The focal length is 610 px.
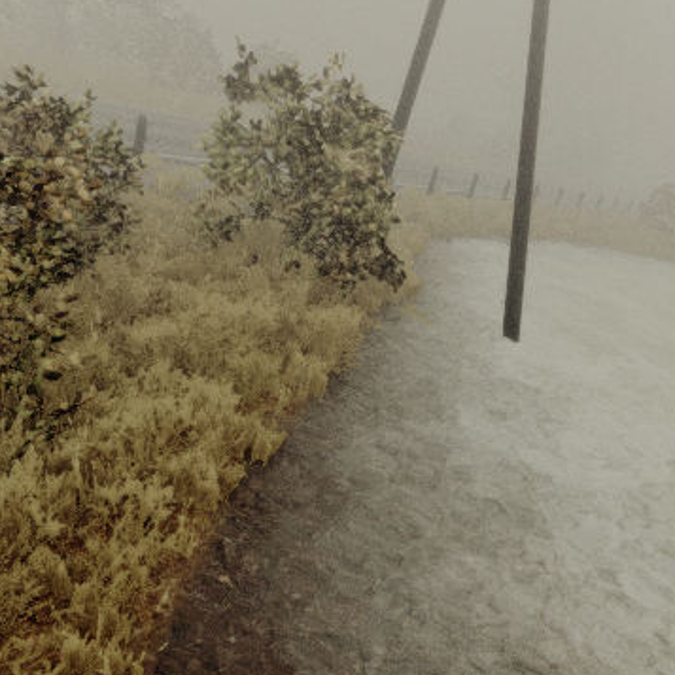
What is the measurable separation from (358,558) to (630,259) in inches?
773

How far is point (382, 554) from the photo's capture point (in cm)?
451

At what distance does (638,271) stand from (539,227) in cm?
367

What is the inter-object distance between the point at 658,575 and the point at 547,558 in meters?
1.07

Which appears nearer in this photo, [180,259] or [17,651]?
[17,651]

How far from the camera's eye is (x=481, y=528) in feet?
16.6

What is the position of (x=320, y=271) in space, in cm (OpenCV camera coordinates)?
(-20, -96, 859)

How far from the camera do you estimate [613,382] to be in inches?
354

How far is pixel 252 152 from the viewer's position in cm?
788

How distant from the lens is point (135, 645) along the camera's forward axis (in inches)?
137

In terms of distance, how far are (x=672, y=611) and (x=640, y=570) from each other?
0.42 m

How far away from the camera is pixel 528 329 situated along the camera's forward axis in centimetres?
1025

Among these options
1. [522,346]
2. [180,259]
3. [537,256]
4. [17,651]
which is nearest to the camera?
[17,651]

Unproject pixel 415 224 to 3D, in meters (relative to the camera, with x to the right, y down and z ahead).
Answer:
(1.97, -2.83, 14.65)

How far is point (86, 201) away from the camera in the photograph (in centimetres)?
394

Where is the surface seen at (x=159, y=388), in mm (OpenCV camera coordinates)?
(-1452, 404, 5381)

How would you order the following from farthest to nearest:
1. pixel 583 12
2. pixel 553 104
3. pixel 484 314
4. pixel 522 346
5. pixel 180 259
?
pixel 553 104
pixel 583 12
pixel 484 314
pixel 522 346
pixel 180 259

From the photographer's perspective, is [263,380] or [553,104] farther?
[553,104]

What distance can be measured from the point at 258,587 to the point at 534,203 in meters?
24.4

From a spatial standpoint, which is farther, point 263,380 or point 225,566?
point 263,380

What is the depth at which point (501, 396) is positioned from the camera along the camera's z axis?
7511 millimetres
